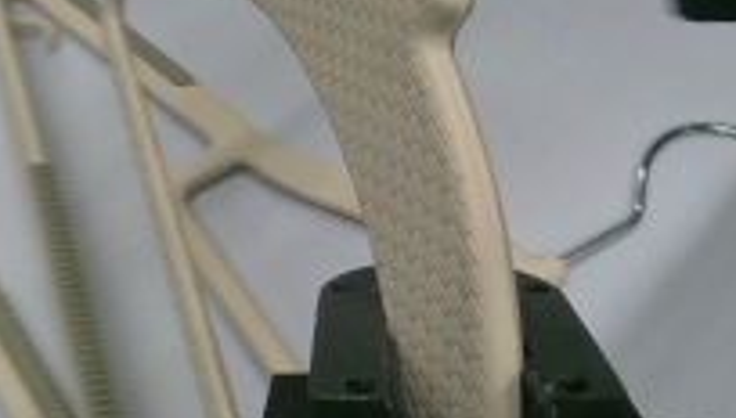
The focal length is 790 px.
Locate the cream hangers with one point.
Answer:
[438, 218]

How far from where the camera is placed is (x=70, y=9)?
0.770 ft

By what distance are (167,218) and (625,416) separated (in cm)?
15.0

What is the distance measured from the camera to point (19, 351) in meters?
0.181

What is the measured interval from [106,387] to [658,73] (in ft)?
0.576

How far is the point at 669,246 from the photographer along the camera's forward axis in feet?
0.672

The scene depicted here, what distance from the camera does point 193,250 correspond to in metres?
0.197

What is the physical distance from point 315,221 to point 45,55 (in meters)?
0.096

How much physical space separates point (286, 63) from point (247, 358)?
91mm

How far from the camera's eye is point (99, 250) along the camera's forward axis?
0.198m

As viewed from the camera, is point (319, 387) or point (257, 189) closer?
point (319, 387)

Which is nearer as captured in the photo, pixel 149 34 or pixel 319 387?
pixel 319 387

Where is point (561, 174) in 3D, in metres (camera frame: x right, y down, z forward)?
(0.052, -0.009, 0.215)

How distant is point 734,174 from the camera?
0.711ft

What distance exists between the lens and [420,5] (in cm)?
7.9

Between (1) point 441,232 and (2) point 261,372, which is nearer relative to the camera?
(1) point 441,232

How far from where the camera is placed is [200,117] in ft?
0.713

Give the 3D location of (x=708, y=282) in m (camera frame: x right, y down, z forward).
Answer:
(0.087, 0.019, 0.200)
